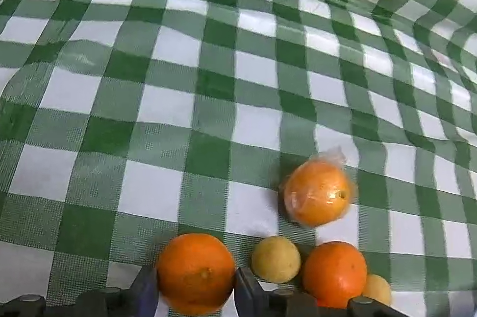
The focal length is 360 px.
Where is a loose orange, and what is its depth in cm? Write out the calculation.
Pixel: (196, 274)
Opposite edges: (195, 233), (195, 316)
Span in the image = 316 - 233 = 83 px
True span ~ 3.5 cm
Depth = focal length * true span / span in the image = 360 * 3.5 / 83 = 15.2 cm
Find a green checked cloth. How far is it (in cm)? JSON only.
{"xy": [159, 105], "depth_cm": 22.4}
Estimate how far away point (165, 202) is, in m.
0.20
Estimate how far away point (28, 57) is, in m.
0.22
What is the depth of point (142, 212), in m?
0.19
